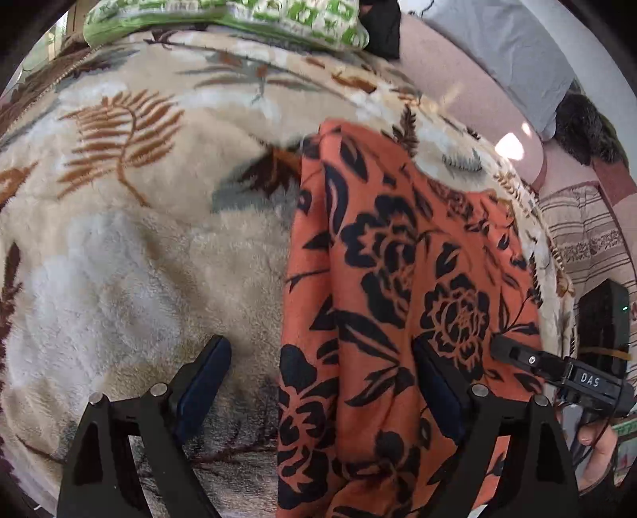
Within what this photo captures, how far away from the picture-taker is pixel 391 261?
99 mm

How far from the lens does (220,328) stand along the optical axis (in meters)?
0.11

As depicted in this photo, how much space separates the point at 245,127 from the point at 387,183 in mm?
132

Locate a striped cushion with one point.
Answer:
(585, 238)

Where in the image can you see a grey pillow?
[509,52]

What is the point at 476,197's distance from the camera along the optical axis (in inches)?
7.92

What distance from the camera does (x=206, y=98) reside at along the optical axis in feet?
0.55

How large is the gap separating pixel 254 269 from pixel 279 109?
0.17 m

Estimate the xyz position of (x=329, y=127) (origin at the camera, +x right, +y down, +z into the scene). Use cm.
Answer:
(0.7, -8.3, 12.2)

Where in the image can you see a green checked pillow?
(238, 15)

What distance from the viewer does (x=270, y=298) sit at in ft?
0.41

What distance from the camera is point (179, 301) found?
101mm

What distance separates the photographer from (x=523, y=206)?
18.09 inches

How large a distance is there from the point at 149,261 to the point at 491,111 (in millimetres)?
751

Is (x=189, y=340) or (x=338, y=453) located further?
(x=189, y=340)

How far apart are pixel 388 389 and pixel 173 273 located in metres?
0.11

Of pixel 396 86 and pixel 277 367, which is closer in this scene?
pixel 277 367

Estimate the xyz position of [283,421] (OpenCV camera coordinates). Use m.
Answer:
(-0.014, 0.058, 0.082)

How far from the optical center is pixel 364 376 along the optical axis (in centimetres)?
8.0

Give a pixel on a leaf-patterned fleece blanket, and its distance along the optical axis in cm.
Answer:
(131, 247), 9.2 cm
